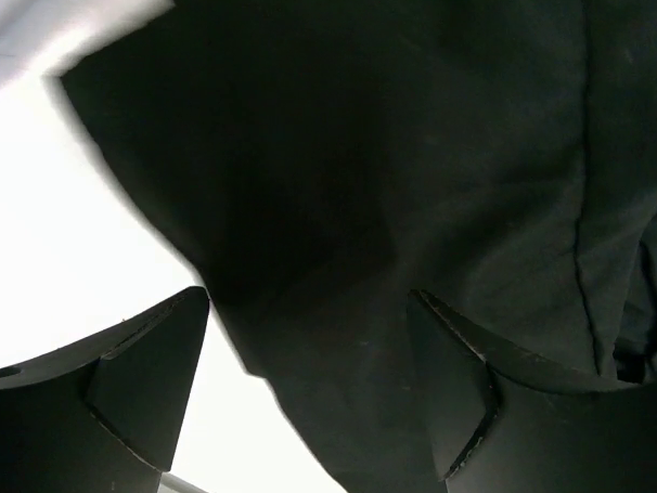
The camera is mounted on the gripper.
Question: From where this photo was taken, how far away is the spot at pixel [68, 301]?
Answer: 22.0 cm

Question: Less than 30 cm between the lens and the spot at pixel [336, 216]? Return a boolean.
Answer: true

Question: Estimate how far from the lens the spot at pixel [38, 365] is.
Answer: 7.9 cm

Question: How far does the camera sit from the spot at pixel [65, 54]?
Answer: 14.1 cm

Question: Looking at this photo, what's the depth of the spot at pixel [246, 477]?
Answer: 35.3 cm

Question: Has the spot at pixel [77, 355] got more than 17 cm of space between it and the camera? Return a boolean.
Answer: false

